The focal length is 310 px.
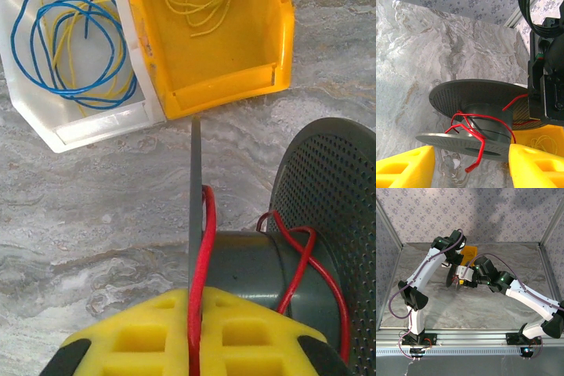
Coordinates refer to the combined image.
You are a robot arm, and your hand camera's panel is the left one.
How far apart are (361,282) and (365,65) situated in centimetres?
27.3

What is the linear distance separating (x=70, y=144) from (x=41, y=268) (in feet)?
0.498

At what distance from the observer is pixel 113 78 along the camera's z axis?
317 millimetres

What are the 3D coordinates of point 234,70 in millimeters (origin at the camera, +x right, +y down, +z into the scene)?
(48, -121, 316)

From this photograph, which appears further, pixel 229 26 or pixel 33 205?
pixel 33 205

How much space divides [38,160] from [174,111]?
0.173m

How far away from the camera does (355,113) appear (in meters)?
0.307

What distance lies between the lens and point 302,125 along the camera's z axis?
313 mm

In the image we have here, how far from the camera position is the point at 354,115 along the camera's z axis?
1.007 feet

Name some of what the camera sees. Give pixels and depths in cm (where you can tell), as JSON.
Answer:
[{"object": "yellow bin", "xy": [221, 86], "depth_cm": 27.9}, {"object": "red wire", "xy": [202, 250]}, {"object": "white bin", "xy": [100, 129], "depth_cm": 29.9}]

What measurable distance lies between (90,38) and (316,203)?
29.7 centimetres

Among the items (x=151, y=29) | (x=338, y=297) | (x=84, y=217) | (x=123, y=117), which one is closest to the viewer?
(x=338, y=297)

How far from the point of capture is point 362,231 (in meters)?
0.113

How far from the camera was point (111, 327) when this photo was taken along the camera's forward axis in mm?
67

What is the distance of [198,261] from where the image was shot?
0.238 feet

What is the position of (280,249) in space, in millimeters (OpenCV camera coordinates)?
(42, 28, 140)

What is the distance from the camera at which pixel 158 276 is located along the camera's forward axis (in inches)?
13.27

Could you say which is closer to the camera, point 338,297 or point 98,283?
point 338,297
